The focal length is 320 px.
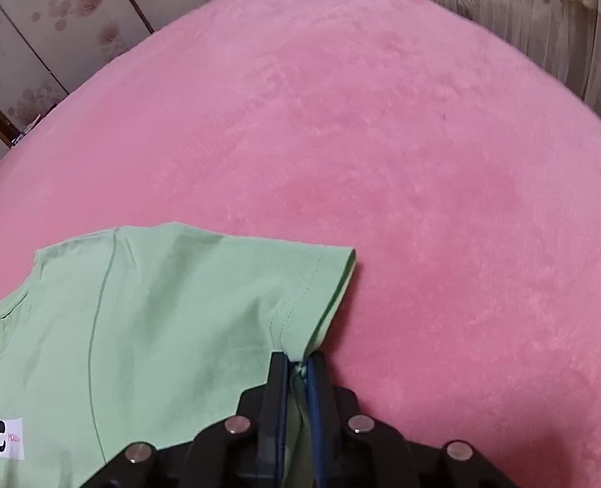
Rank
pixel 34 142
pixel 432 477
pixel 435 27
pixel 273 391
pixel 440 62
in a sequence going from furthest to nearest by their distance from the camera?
pixel 34 142 > pixel 435 27 > pixel 440 62 > pixel 273 391 > pixel 432 477

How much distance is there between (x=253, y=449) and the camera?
0.065 meters

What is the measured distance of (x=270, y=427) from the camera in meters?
0.071

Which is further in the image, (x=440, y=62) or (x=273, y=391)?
(x=440, y=62)

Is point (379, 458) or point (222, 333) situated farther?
point (222, 333)

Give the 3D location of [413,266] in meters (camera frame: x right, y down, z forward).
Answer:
(0.047, 0.009, 0.126)

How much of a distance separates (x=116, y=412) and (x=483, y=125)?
0.254 metres

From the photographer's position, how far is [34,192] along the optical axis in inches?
16.32

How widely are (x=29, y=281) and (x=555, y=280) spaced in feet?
1.332

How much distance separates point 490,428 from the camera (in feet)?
0.274

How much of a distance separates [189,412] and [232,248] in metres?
0.082

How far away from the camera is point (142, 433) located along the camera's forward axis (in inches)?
4.66

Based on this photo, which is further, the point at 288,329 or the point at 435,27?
the point at 435,27

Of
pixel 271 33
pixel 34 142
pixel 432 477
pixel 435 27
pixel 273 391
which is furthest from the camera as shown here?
pixel 34 142

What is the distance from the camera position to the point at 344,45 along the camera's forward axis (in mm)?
246

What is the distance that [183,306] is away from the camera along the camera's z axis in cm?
14.9

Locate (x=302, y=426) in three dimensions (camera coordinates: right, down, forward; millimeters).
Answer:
(1, 66, 104)

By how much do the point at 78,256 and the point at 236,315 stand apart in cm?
17.3

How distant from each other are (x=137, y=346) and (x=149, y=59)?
714mm

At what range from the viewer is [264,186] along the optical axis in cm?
18.0

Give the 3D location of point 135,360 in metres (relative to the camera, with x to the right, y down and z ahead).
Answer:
(-0.085, 0.058, 0.141)

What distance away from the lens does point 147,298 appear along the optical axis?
15.6cm

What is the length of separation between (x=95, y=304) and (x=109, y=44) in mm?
2067
